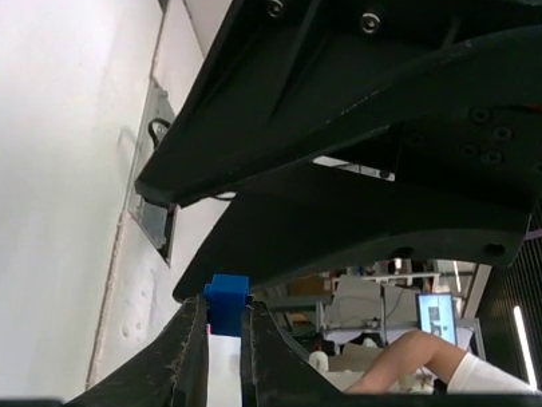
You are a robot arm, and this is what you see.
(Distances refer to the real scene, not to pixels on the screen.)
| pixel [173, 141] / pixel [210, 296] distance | 4.3 cm |
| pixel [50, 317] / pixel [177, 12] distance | 52.3 cm |
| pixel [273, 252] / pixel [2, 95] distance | 29.1 cm |
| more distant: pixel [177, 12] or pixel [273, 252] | pixel [177, 12] |
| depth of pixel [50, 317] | 40.1 cm |
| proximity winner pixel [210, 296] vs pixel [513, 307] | pixel [210, 296] |
